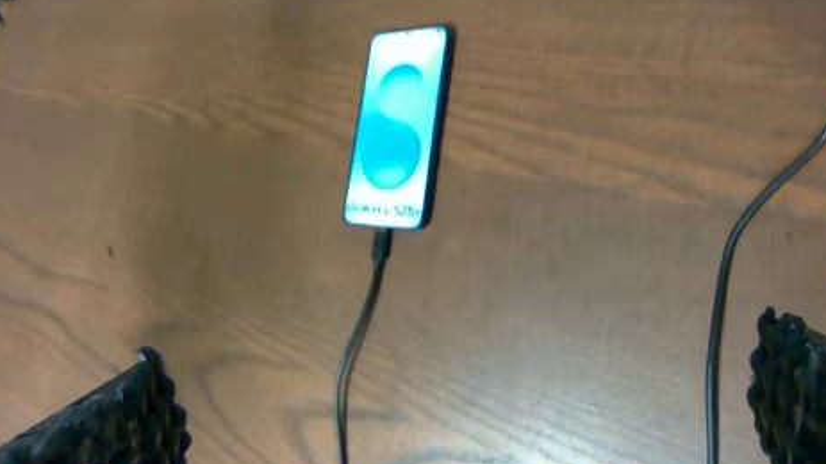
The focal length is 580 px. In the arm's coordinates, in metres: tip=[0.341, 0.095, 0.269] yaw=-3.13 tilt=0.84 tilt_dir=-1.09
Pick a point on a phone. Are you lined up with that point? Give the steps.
Phone: pixel (393, 166)
Where the gripper would land if lowered straight down: (666, 368)
Gap right in the picture ≈ -0.181 m
Gap up in the picture ≈ 0.144 m
Picture right, in the arm's axes = (cos(yaw), sin(yaw)) = (cos(-3.13), sin(-3.13)) = (-1.000, -0.012)
Picture up, in the arm's axes = (-sin(yaw), cos(yaw)) = (0.012, -1.000)
Move = gap right × picture right + gap up × picture up = -0.181 × (-1.000, -0.012) + 0.144 × (0.012, -1.000) = (0.183, -0.142) m
New position = tip + move = (0.341, 0.095) + (0.183, -0.142) = (0.524, -0.047) m
Length of the move = √(0.183² + (-0.142)²) = 0.232 m
Lined up (within 0.02 m)? 0.232 ≥ 0.02, so no
